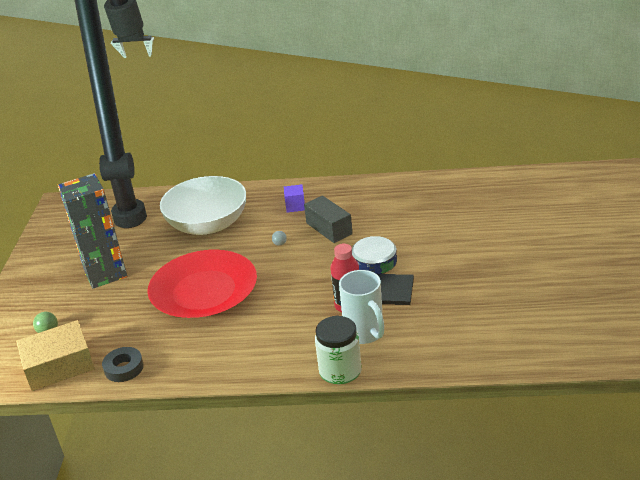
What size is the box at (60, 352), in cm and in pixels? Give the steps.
Physical span ≈ 10.7 cm
Endpoints: (23, 366), (86, 344)
Span in the image = √((86 - 23)² + (366 - 344)²) = 67 px
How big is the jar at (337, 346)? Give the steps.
Physical span ≈ 10.9 cm
Endpoints: (334, 316), (341, 383)
Span in the image = √((341 - 334)² + (383 - 316)²) = 67 px
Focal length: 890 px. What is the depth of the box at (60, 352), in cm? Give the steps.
Distance = focal length × physical span / span in the image = 890 × 10.7 / 67 = 142.1 cm
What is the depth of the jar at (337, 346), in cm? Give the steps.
Distance = focal length × physical span / span in the image = 890 × 10.9 / 67 = 144.8 cm
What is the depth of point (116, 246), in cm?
169.2
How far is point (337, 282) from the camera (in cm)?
155.3
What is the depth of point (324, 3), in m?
4.482
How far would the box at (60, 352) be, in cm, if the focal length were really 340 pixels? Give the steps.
Distance = focal length × physical span / span in the image = 340 × 10.7 / 67 = 54.3 cm
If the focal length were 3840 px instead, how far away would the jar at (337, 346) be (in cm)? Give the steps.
Distance = focal length × physical span / span in the image = 3840 × 10.9 / 67 = 624.7 cm
